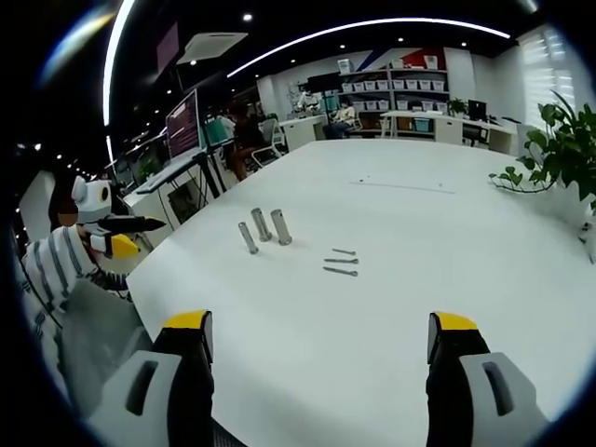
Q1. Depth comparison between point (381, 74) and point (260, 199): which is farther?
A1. point (381, 74)

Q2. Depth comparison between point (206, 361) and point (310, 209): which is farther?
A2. point (310, 209)

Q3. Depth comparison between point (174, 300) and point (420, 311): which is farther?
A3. point (174, 300)

